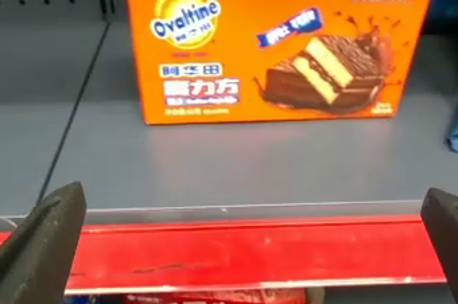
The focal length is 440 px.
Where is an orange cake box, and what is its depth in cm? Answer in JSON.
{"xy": [276, 45], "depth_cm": 27.5}
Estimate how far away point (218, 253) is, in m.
0.25
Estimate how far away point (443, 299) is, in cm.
67.7
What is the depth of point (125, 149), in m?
0.29
